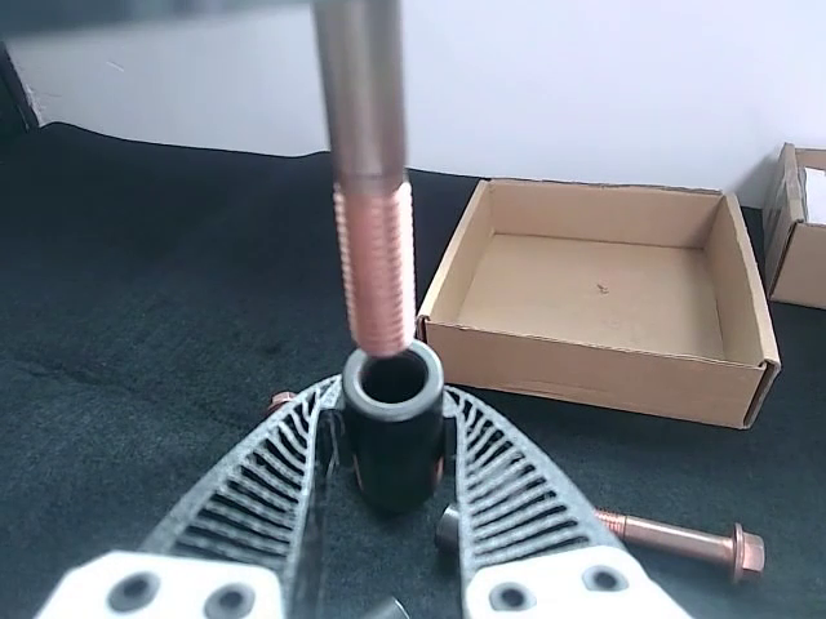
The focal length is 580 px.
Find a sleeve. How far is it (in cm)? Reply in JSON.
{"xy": [392, 451], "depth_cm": 11.4}
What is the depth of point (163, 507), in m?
0.258
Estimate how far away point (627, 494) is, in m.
0.247
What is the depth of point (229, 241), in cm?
43.1
